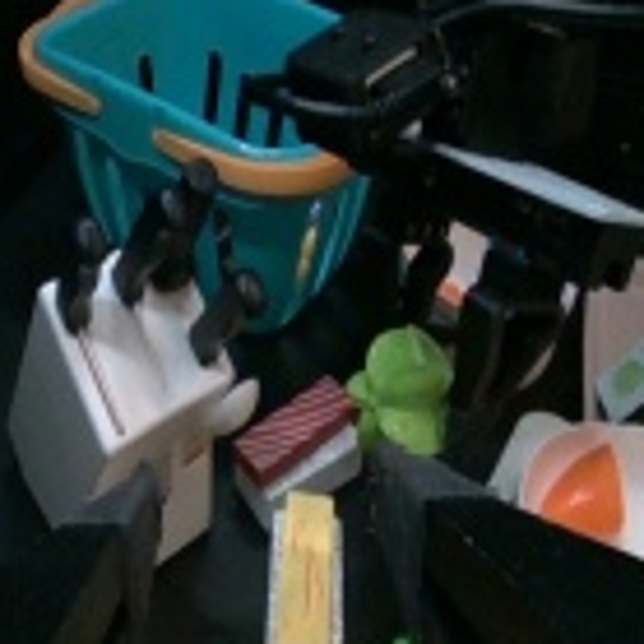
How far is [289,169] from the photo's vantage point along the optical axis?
0.41 m

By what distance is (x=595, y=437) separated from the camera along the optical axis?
372 millimetres

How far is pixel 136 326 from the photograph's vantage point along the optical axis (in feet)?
1.00

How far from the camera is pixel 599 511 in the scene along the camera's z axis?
0.35 m
